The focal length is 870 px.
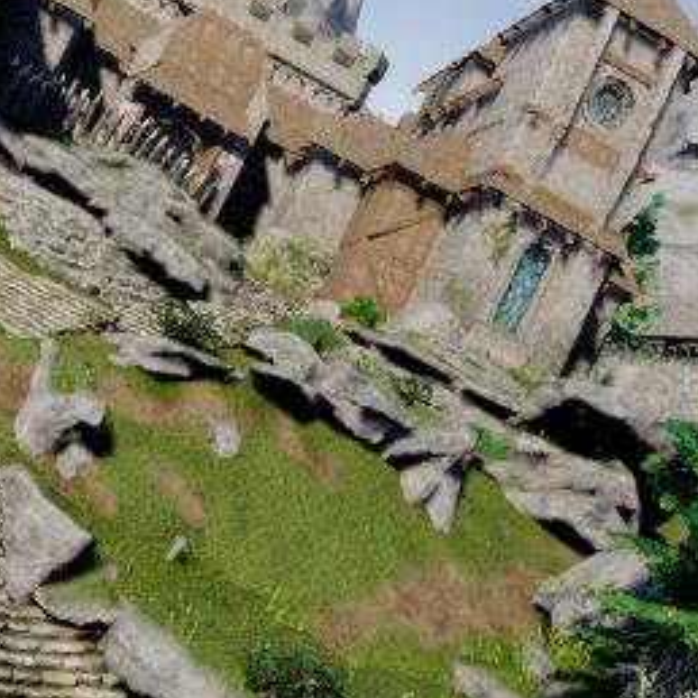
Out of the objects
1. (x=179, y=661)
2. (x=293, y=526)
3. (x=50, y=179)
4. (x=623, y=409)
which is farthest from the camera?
(x=623, y=409)

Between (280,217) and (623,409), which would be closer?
(623,409)

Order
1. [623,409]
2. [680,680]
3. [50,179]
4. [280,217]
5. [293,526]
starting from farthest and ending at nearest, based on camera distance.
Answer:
[280,217] > [623,409] > [50,179] > [293,526] > [680,680]

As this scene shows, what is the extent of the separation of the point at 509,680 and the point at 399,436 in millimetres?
8172

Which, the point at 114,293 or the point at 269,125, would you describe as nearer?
the point at 114,293

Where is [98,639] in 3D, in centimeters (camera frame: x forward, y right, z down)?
(1674, -503, 574)

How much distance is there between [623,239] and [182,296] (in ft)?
61.4

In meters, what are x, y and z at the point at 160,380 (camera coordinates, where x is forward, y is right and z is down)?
(23.52, -5.32, 0.83)

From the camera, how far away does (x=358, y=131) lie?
135 ft

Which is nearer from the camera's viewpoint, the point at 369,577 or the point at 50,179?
the point at 369,577

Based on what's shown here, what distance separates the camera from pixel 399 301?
3816cm

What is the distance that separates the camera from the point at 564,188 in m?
37.1

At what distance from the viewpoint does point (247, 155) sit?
41730 mm

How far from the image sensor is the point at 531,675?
20.5 meters

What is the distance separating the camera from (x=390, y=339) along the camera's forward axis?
112 feet

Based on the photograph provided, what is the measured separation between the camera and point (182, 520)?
2053 cm

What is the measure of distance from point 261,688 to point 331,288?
24.5 metres

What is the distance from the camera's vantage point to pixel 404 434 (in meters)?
27.0

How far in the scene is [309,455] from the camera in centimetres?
2491

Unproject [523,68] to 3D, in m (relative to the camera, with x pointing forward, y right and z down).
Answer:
(39.25, 7.26, -12.31)

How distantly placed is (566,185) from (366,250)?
8.41m

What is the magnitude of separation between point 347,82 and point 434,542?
123 feet

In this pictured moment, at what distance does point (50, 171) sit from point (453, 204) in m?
18.1
